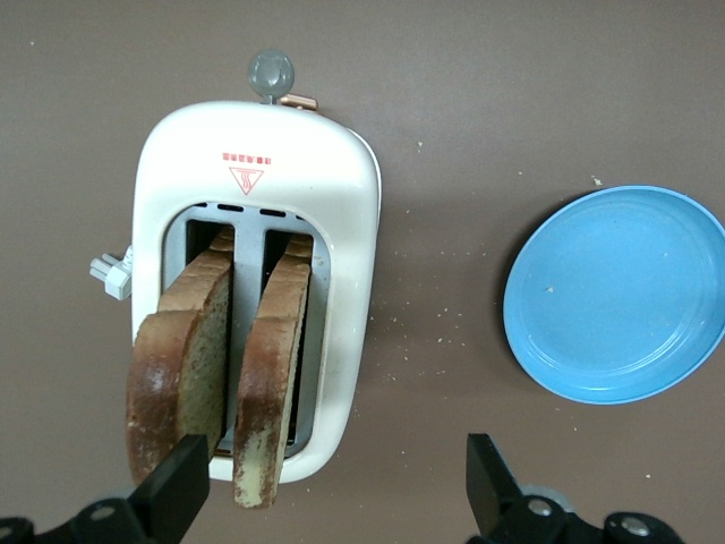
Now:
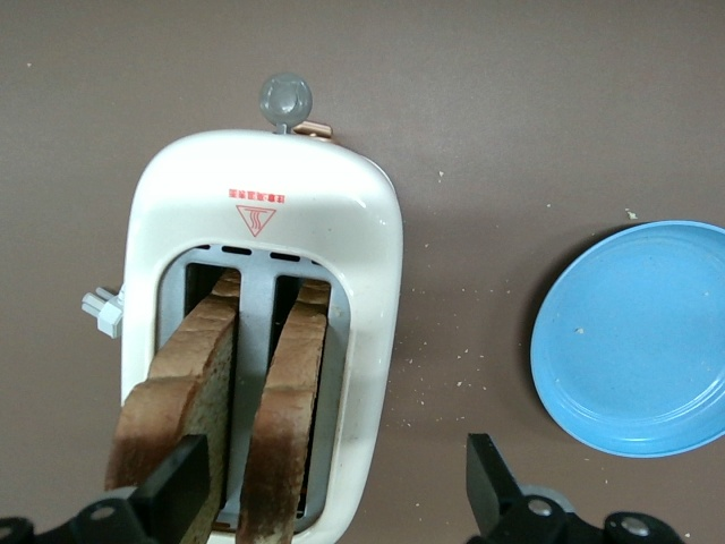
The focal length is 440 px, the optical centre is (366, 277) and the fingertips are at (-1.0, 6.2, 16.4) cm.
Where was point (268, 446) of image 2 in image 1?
[258, 360]
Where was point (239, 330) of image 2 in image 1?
[234, 278]
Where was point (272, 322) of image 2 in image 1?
[262, 271]
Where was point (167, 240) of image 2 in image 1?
[169, 199]
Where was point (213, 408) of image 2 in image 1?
[213, 343]
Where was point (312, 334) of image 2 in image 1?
[296, 278]
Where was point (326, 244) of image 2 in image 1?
[308, 200]
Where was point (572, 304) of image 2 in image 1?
[542, 265]
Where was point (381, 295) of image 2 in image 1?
[358, 245]
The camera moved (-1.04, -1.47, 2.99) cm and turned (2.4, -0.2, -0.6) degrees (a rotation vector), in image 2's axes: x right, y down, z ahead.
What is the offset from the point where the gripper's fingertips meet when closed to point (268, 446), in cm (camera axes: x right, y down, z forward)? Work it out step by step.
In image 1: (258, 360)
Lens distortion: small
Without the rotation = (258, 360) rotated by (-2.4, 0.2, 0.6) degrees = (258, 378)
Disparity in y = 378 − 446 = -68 px
Pixels from centre = 378 − 277 = 101 px
Depth = (focal length × move down − pixels from centre × move ahead) ÷ disparity = (440 × (-1.47) − 101 × 2.99) ÷ (-68) = (-646.8 − 301.99) ÷ (-68) = -948.79 ÷ (-68) = 14.0 cm
Right of the camera = (x − centre x) × depth ÷ focal length = (268 − 366) × 14.0 ÷ 440 = -3.1 cm
Down from the camera = (y − centre y) × depth ÷ focal length = (446 − 277) × 14.0 ÷ 440 = 5.4 cm
Offset = (right, down, depth) − fingertips = (-3.1, 5.4, 14.0) − (-1.0, 6.2, 16.4) = (-2.1, -0.8, -2.4) cm
Would the fingertips close on that exact spot? maybe
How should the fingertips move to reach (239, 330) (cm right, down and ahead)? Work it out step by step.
In image 1: (234, 278)
Lens distortion: small
Without the rotation = (234, 278) rotated by (-2.4, 0.2, 0.6) degrees = (235, 295)
Disparity in y = 295 − 330 = -35 px
Pixels from centre = 295 − 277 = 18 px
Depth = (focal length × move down − pixels from centre × move ahead) ÷ disparity = (440 × (-1.47) − 18 × 2.99) ÷ (-35) = (-646.8 − 53.82) ÷ (-35) = -700.62 ÷ (-35) = 20.0 cm
Right of the camera = (x − centre x) × depth ÷ focal length = (239 − 366) × 20.0 ÷ 440 = -5.8 cm
Down from the camera = (y − centre y) × depth ÷ focal length = (330 − 277) × 20.0 ÷ 440 = 2.4 cm
Offset = (right, down, depth) − fingertips = (-5.8, 2.4, 20.0) − (-1.0, 6.2, 16.4) = (-4.8, -3.8, 3.6) cm
Would the fingertips close on that exact spot? no
